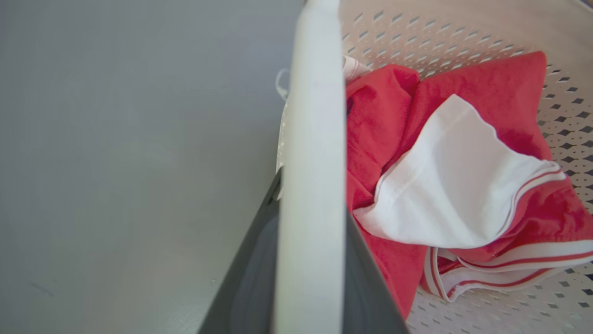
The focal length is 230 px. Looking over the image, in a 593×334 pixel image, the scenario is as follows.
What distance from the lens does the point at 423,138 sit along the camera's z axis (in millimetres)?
138

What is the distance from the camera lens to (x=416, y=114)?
14.3 centimetres

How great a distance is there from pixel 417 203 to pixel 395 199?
0.051 feet

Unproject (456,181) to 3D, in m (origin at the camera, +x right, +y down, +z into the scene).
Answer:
(0.100, 0.014, 0.138)

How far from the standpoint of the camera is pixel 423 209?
14.1 cm

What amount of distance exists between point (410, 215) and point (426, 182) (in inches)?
0.92

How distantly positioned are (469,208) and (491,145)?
4.1cm

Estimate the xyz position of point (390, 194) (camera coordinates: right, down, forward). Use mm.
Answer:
(57, 21, 136)

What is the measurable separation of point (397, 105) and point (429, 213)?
0.071 meters

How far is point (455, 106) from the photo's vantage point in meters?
0.141

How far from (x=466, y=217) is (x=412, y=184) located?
0.043 m

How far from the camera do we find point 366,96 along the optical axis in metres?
0.127

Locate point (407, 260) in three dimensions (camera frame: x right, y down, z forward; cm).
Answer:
(7.5, 6.9, 15.0)

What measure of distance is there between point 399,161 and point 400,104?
0.119 feet

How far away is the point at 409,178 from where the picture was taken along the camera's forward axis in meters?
0.136

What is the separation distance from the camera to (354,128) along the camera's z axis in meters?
0.128

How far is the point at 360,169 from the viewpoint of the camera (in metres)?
0.131

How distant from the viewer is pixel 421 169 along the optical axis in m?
0.137
